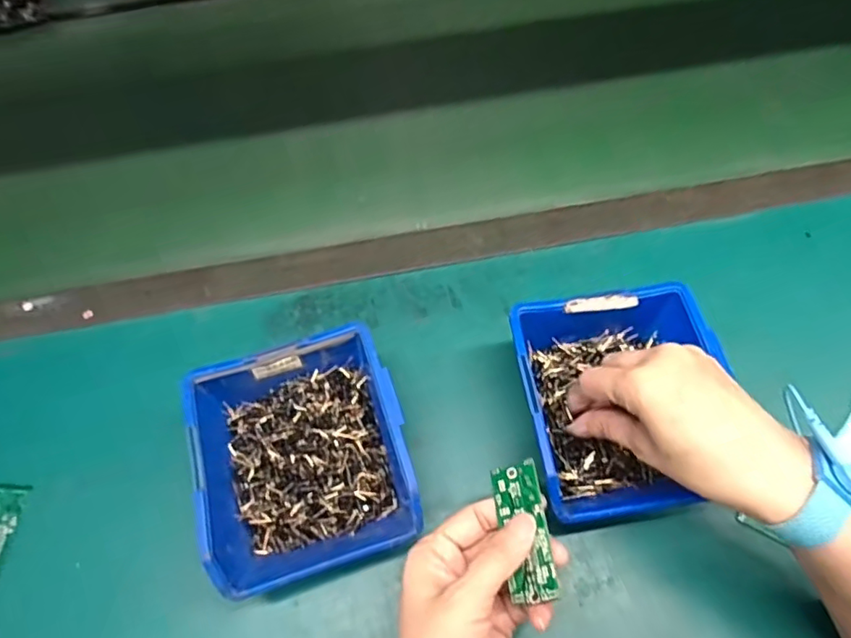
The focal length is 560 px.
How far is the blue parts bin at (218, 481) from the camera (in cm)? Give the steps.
Endpoints: (193, 485), (404, 422)
True size ≈ 13.8 cm
Size in pixels = √((404 − 193)² + (485 − 422)²) = 220 px
Depth = focal length × true size / size in pixels = 560 × 13.8 / 220 = 35.1 cm
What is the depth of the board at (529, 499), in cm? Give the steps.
Endpoints: (513, 465), (537, 604)
True size ≈ 7.3 cm
Size in pixels = √((537 − 513)² + (604 − 465)²) = 141 px
Depth = focal length × true size / size in pixels = 560 × 7.3 / 141 = 29.0 cm
